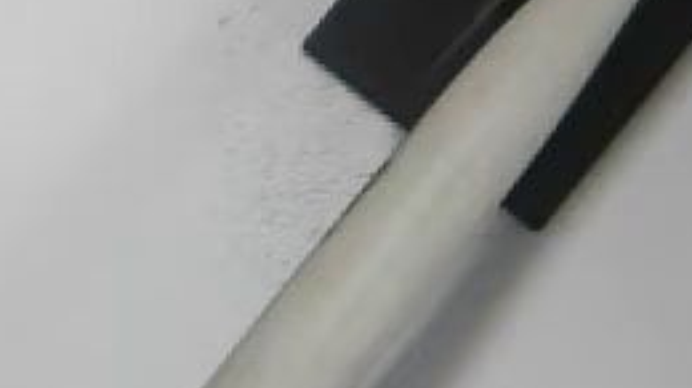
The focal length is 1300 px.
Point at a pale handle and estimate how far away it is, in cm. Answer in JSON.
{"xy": [379, 269], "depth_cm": 19.4}
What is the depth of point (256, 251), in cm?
34.2
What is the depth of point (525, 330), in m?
0.341
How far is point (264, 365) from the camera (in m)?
0.194
